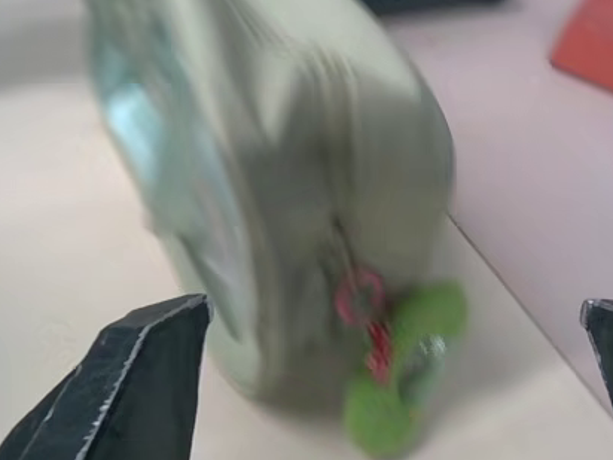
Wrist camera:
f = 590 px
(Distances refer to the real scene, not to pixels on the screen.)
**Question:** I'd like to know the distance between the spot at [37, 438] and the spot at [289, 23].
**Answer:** 16.0 cm

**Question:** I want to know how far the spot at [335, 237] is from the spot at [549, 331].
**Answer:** 17.2 cm

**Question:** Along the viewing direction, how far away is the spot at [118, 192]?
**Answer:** 35.5 cm

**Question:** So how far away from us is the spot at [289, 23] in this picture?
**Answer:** 19.4 cm

